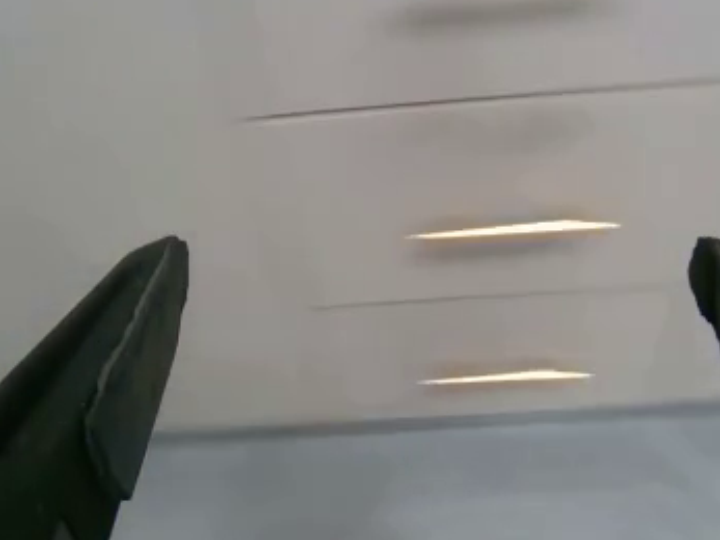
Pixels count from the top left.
> Is it the case that the drawer fronts at (521, 127) is closer to the camera than the spot at (704, 13)? Answer yes or no.
No.
> Guess how far the spot at (102, 102) is from the lens. Roughly is fine.
54 centimetres.
> Distance from the spot at (250, 7) to the drawer fronts at (521, 127)? Roughly is fine.
23 centimetres.
> What's the depth of the spot at (250, 7) in this frame? Roughly is fine.
48 centimetres.
> How much distance separates the camera from the spot at (544, 430)? Roughly is fine.
87 centimetres.
> Estimate the distance from the camera to the spot at (548, 46). Roughly is fine.
50 centimetres.
> Tell me which of the spot at (326, 237) and the spot at (598, 46) is more distant from the lens.
The spot at (326, 237).
> dist the spot at (548, 46) to the spot at (102, 102)? Roughly is fine.
34 centimetres.
